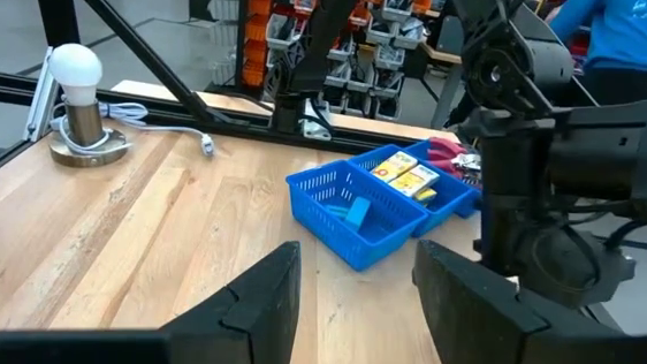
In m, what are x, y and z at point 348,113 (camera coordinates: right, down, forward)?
(0.157, -0.434, 2.363)

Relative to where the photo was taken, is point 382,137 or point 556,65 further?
point 382,137

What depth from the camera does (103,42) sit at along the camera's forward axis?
11.372 ft

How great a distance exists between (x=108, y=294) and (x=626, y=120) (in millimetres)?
444

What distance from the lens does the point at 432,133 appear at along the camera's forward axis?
0.851 metres

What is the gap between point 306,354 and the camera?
0.334m

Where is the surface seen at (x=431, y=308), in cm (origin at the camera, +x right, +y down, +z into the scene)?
(2.7, 3.2, 9.3)

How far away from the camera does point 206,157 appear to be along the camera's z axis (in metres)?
0.596

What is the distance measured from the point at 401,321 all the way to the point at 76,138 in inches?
19.43

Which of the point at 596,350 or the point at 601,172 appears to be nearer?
the point at 596,350

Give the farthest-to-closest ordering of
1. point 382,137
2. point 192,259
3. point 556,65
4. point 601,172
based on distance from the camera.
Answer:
point 382,137, point 192,259, point 556,65, point 601,172

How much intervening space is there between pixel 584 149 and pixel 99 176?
54.5cm

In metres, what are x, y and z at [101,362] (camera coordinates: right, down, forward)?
(-0.021, 0.017, 0.034)

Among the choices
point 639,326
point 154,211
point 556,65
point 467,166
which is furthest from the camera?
point 639,326

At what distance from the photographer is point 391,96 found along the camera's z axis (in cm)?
230.0

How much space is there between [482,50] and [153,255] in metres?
0.378

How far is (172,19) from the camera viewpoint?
4.376 m

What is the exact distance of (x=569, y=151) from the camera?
25.8 cm

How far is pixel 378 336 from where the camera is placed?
14.31 inches

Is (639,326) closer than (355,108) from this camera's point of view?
Yes

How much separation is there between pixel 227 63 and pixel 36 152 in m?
2.528

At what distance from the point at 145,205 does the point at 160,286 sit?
14.0cm

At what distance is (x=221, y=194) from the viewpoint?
1.703 ft
